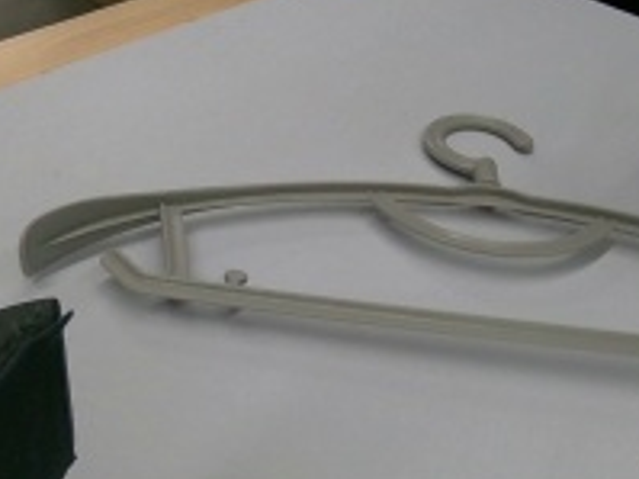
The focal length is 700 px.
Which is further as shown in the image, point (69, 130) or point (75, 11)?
point (75, 11)

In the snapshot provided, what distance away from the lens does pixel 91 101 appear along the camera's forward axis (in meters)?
0.418

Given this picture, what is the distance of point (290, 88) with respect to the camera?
1.459ft

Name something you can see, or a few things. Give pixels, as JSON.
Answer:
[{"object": "hanger", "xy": [380, 252]}]

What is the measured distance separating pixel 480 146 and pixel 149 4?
0.996 feet

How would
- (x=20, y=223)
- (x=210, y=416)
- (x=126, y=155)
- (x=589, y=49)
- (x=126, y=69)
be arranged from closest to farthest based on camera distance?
(x=210, y=416) < (x=20, y=223) < (x=126, y=155) < (x=126, y=69) < (x=589, y=49)

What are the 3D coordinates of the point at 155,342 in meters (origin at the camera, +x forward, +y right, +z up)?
(0.283, -0.068, -0.043)

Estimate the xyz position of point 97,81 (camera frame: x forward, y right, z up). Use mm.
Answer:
(435, -138, 97)

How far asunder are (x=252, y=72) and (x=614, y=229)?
24.0 cm

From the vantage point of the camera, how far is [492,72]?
0.479 meters

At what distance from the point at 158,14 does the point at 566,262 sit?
0.371m

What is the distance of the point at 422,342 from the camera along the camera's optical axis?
11.61 inches

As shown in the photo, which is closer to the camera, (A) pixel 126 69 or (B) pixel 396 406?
(B) pixel 396 406

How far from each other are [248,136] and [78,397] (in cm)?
19.1

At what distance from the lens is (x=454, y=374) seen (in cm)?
28.3

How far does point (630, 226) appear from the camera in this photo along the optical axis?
1.170 ft

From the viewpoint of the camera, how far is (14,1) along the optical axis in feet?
6.095

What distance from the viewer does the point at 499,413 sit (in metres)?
0.270
